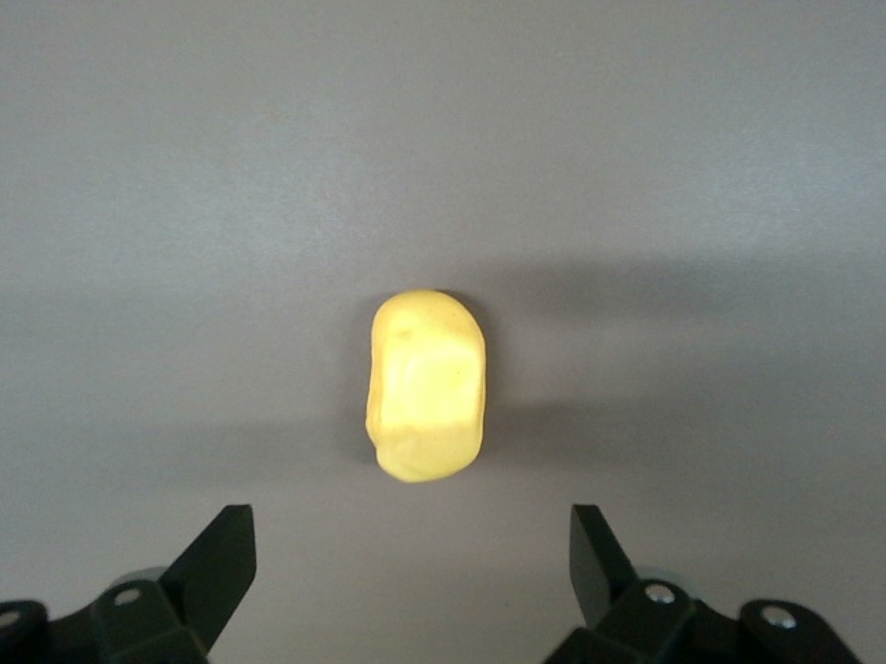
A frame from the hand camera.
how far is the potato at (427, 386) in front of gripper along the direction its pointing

Looks like 67 millimeters.

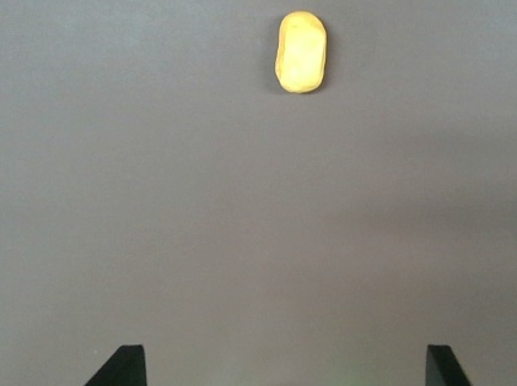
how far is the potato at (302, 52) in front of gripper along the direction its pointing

Looks like 391 millimeters.

